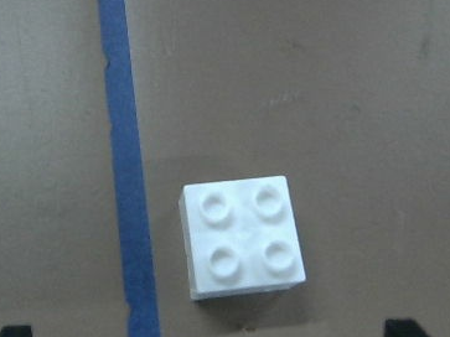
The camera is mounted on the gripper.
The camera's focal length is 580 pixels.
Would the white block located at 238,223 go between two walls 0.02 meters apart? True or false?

false

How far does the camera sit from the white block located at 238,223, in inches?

6.7

